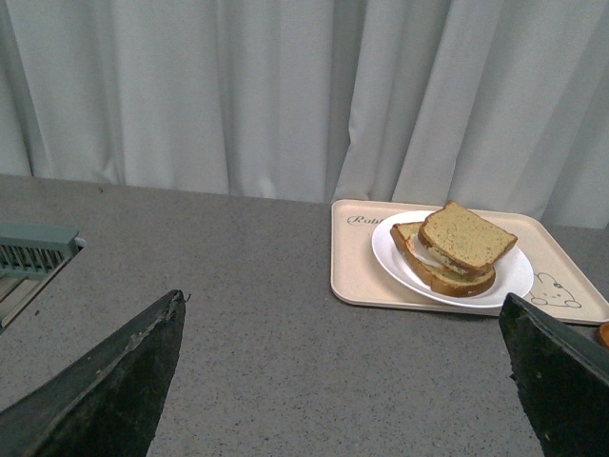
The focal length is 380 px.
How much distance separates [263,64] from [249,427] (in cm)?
50.0

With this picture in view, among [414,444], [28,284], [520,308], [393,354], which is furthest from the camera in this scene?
[28,284]

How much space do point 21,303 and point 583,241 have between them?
870 mm

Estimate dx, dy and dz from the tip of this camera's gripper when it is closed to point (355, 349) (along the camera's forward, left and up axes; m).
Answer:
(0.324, -0.047, -0.111)

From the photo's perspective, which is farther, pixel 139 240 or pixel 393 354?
pixel 139 240

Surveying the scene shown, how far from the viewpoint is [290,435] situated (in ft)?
1.12

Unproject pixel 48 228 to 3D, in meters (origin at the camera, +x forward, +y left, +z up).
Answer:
(0.588, 0.400, 0.008)

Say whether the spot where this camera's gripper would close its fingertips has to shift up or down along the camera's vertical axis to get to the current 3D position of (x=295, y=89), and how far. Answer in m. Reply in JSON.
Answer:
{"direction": "up", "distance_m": 0.247}

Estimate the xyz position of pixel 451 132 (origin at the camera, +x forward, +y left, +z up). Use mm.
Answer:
(613, -239, 164)

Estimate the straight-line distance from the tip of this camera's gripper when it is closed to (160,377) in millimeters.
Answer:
48

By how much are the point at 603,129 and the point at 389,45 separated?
0.39m

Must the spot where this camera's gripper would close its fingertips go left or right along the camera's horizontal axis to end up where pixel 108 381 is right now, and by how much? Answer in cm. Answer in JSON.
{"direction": "left", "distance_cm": 4.5}

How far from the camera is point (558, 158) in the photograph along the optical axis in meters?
0.64

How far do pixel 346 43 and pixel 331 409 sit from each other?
503 mm

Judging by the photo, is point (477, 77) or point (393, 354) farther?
point (477, 77)

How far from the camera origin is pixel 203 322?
1.475 feet

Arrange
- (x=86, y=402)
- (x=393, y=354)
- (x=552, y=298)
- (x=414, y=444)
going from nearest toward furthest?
(x=86, y=402) < (x=414, y=444) < (x=393, y=354) < (x=552, y=298)

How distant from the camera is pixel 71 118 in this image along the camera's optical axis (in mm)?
658

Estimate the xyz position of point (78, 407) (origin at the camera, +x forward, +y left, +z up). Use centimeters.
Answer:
(6.1, 3.6, -2.8)

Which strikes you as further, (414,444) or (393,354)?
(393,354)

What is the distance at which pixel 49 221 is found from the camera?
0.61 metres

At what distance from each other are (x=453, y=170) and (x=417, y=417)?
441 millimetres

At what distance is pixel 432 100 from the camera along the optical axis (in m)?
0.58

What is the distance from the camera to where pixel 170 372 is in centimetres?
9.0

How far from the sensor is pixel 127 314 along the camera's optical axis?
0.45 m

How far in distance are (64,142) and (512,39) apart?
761 mm

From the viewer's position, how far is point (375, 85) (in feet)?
1.88
